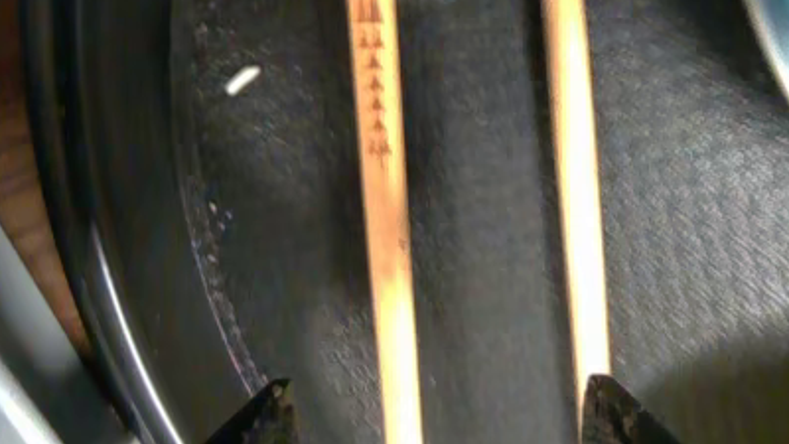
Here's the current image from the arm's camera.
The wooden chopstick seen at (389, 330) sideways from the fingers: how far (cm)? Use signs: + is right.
-1.0

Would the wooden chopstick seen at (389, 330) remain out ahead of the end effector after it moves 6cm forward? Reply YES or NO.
NO.

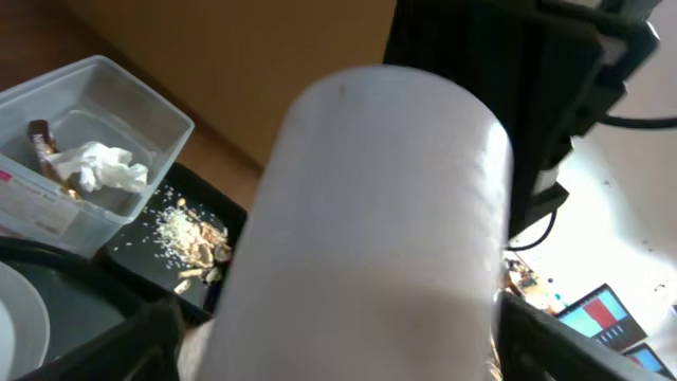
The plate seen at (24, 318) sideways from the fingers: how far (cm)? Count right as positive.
-31.7

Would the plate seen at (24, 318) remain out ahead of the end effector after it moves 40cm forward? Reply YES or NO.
NO.

